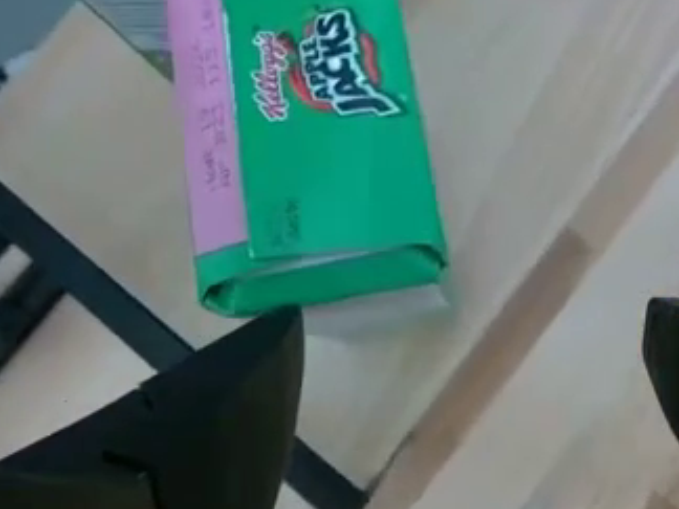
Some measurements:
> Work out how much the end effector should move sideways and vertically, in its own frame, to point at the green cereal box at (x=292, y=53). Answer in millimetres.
left: 32; up: 41
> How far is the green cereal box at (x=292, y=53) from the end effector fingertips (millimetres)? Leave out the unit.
60
